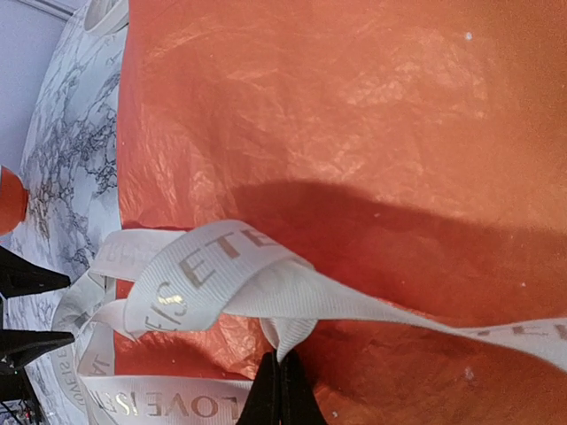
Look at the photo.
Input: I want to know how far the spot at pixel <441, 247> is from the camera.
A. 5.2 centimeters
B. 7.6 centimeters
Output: B
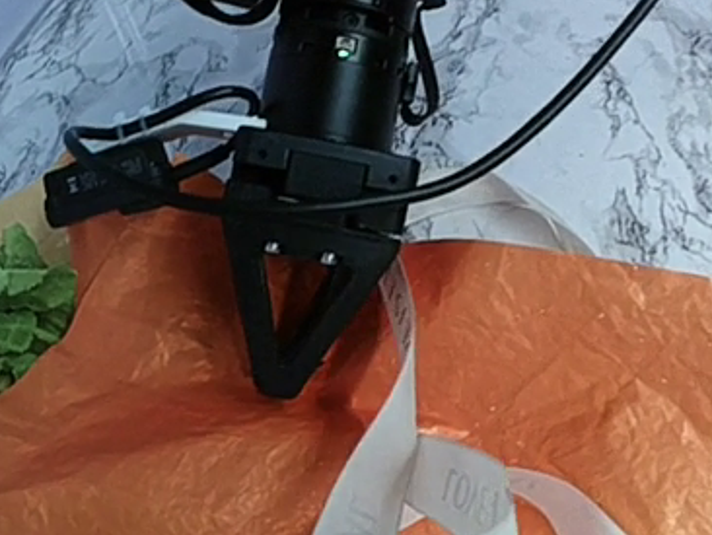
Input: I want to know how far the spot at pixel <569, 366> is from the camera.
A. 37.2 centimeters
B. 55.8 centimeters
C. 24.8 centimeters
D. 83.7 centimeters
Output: C
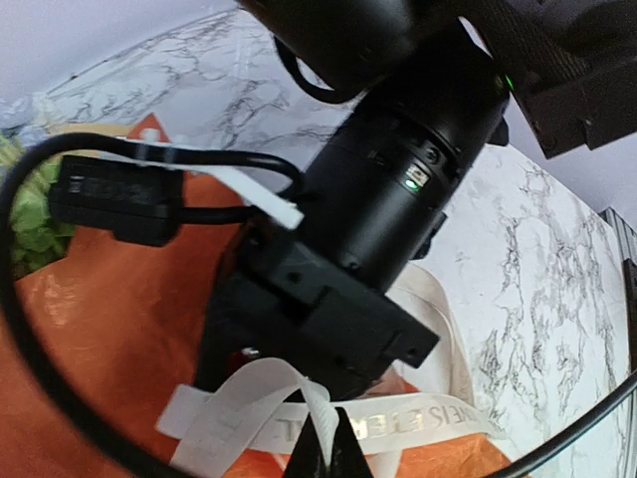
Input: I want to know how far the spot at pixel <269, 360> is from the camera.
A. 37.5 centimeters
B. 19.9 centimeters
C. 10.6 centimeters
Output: C
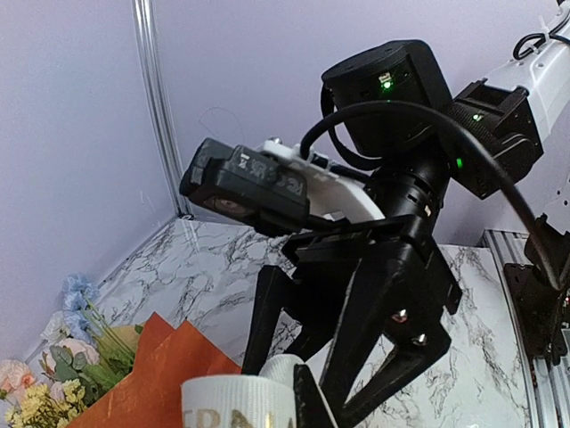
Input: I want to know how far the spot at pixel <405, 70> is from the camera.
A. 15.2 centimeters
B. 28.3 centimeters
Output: A
